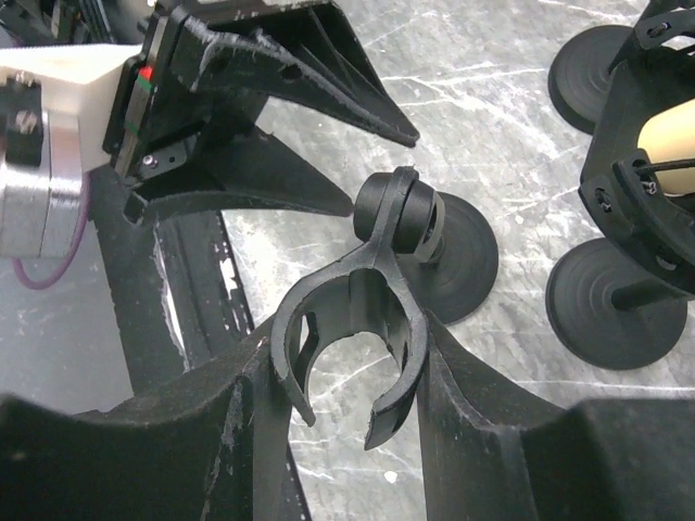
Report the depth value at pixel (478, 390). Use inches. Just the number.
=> 3.2
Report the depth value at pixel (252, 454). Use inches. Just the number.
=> 3.4
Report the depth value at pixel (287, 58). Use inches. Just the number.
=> 7.3
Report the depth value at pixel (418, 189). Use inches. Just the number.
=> 4.8
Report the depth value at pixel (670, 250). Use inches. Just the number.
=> 5.4
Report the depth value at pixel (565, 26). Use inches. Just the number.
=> 17.5
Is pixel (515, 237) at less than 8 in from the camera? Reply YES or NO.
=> NO
